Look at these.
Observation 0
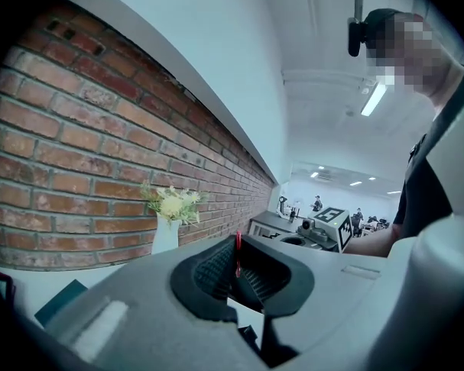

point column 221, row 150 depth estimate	69 centimetres.
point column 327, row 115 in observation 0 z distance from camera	176 centimetres.
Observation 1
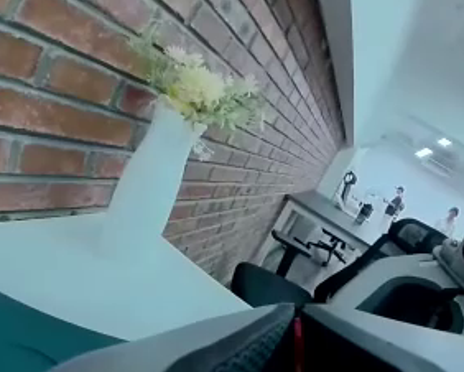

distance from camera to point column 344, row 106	139 centimetres.
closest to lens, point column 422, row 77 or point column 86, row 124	Point column 86, row 124.
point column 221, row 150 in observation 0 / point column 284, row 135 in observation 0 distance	178 centimetres.
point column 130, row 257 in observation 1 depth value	38 centimetres.
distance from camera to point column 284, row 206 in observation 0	291 centimetres.
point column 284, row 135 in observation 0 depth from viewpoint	194 centimetres.
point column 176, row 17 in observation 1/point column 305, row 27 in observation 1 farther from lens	Point column 305, row 27 in observation 1.
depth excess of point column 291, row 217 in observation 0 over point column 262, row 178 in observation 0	25 centimetres.
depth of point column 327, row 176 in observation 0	316 centimetres.
